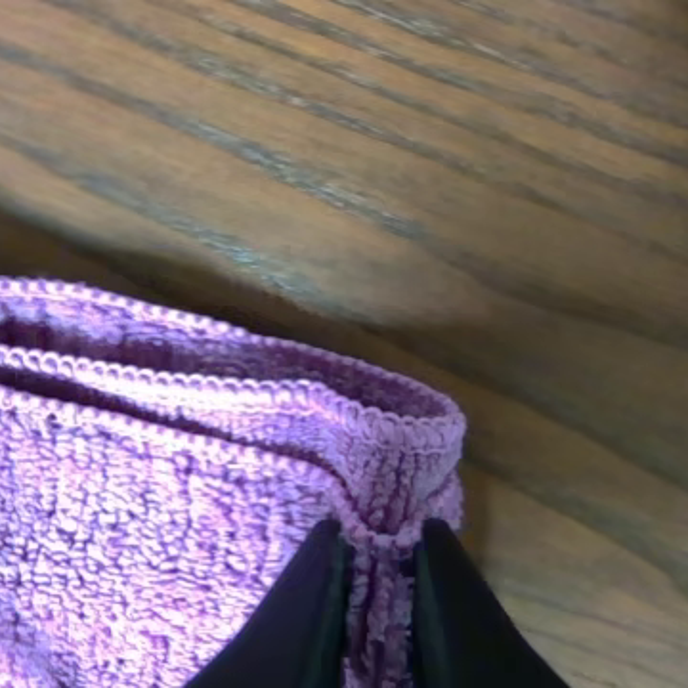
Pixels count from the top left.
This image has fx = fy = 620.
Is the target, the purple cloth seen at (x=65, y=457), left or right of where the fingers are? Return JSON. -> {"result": "left"}
